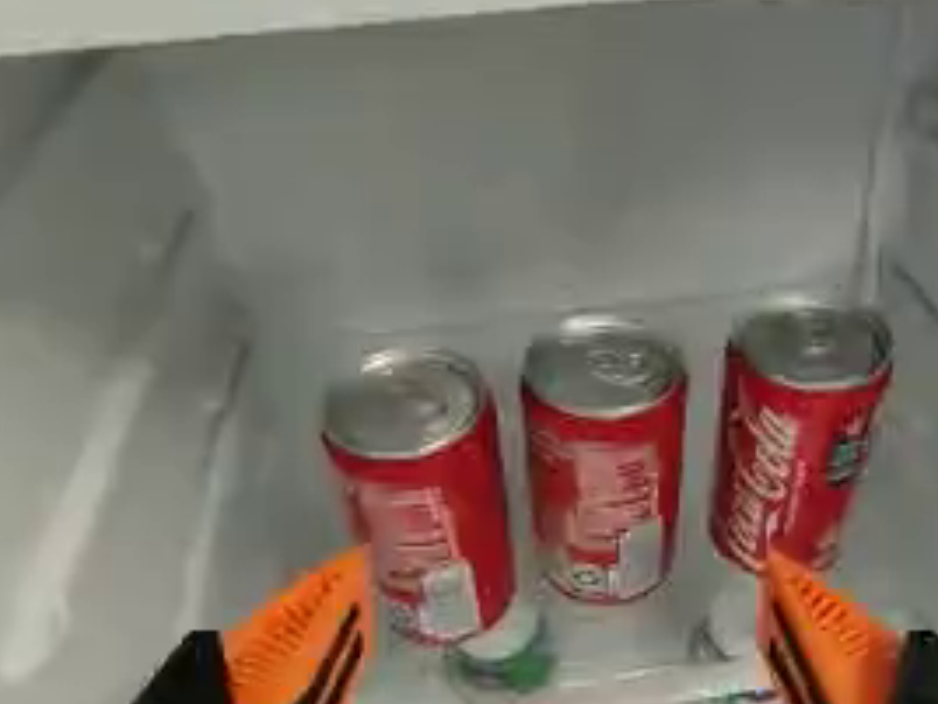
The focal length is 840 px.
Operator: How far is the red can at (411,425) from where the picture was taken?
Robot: 0.27 m
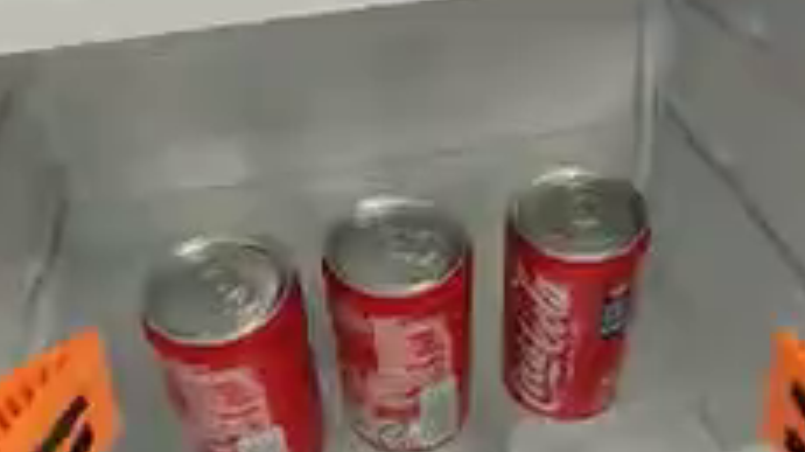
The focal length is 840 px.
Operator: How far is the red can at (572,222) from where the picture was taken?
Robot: 0.32 m
